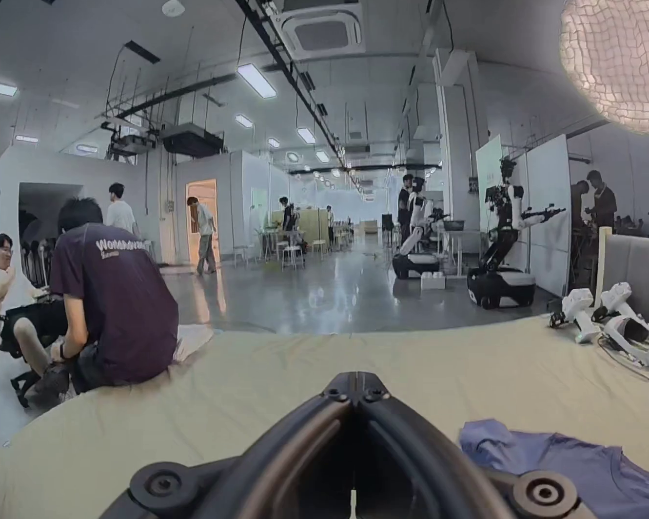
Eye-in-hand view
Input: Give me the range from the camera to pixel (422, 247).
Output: 418.2 centimeters.
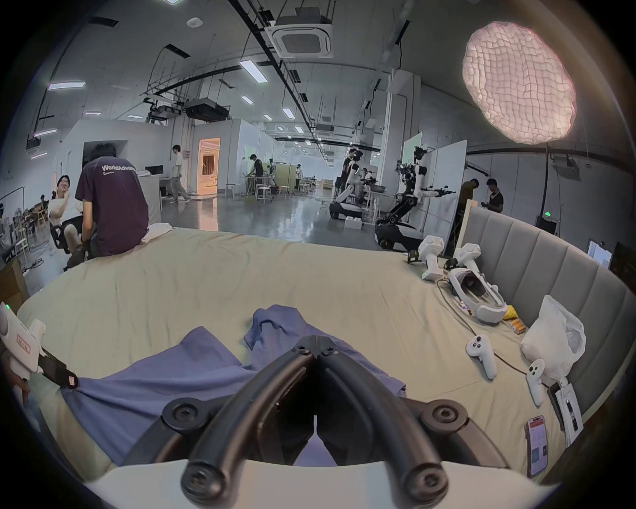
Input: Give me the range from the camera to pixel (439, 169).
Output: 254.4 centimeters.
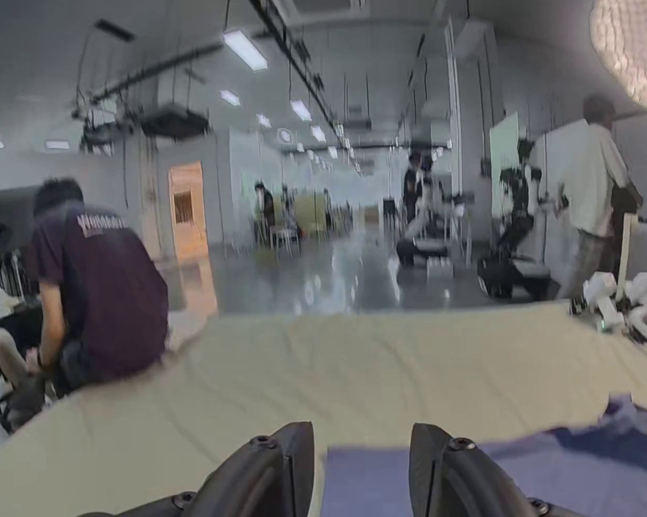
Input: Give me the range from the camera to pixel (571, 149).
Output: 217.0 centimeters.
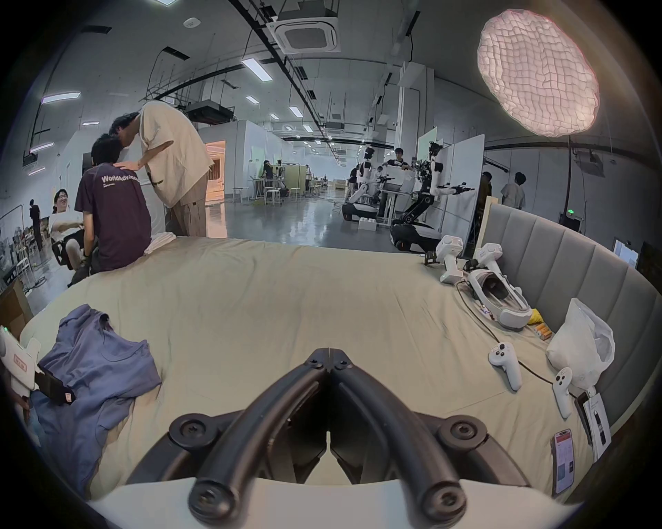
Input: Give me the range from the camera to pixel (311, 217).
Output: 407.2 centimeters.
